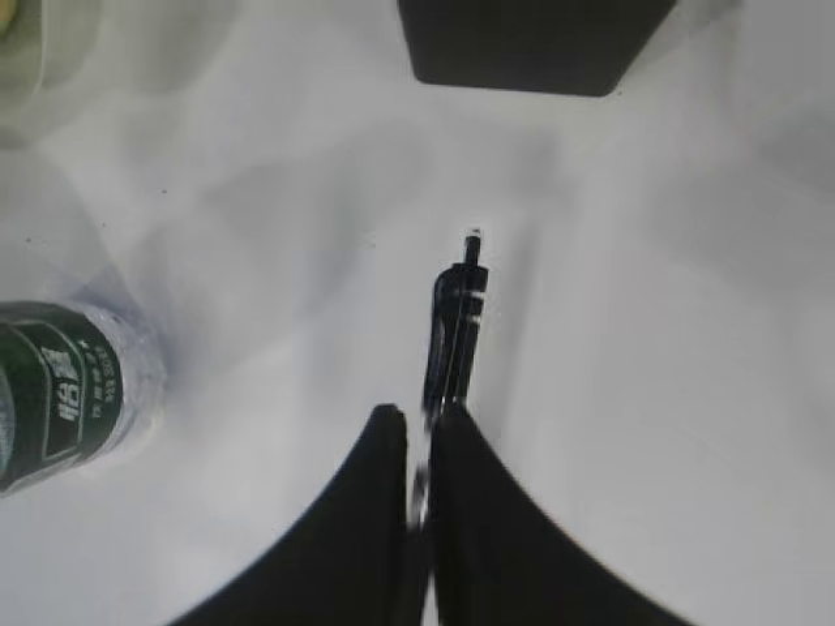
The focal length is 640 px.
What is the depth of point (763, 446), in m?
0.23
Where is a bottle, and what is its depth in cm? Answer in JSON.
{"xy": [59, 378], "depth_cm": 19.2}
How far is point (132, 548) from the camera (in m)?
0.26
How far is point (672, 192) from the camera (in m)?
0.23
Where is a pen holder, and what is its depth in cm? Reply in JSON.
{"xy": [535, 39], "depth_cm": 19.1}
